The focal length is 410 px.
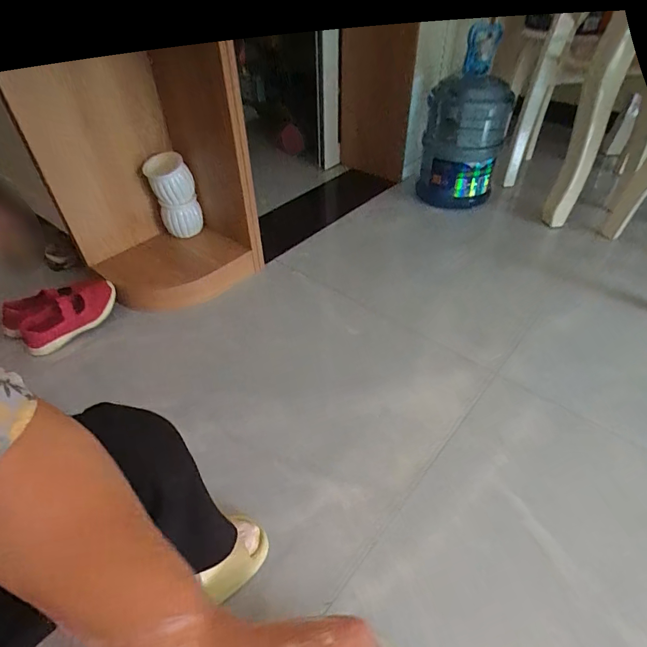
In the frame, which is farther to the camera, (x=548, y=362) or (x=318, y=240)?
(x=318, y=240)

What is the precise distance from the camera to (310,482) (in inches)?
29.13

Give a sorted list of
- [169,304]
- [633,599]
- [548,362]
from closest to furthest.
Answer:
[633,599] < [548,362] < [169,304]

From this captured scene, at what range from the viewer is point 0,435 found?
221 millimetres

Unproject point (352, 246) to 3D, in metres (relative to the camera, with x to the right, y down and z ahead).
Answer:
(0.099, -0.262, 1.398)

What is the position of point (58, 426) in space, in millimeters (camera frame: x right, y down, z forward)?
(-161, 63, 251)

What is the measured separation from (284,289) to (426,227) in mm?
601

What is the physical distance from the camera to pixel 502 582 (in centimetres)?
62.9

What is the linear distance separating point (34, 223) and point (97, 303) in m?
0.36

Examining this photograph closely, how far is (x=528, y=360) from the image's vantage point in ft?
3.10

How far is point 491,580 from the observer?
63.2cm

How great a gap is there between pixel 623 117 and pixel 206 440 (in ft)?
6.62

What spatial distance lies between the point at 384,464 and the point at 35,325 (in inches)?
34.04

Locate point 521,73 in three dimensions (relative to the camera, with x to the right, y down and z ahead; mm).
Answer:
(827, -1043, 1724)

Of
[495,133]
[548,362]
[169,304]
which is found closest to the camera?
[548,362]

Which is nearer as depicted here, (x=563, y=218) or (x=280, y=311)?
(x=280, y=311)

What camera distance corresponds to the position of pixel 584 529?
0.70 m

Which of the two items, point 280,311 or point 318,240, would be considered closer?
point 280,311

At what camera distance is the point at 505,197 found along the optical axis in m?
1.54

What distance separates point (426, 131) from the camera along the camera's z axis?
140.9cm

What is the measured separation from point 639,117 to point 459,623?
2024 mm

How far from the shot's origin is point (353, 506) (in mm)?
713

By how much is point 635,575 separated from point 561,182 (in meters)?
1.09
